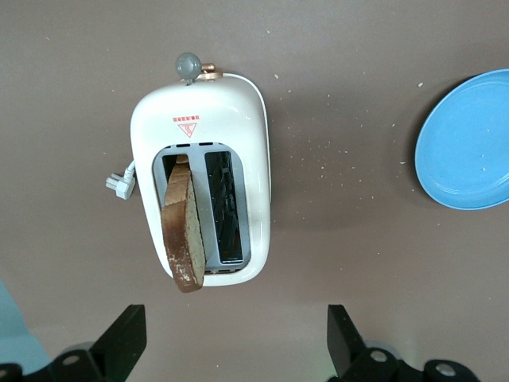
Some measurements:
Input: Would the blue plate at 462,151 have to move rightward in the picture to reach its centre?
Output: No.
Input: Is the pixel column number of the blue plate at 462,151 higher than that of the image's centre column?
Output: Yes.
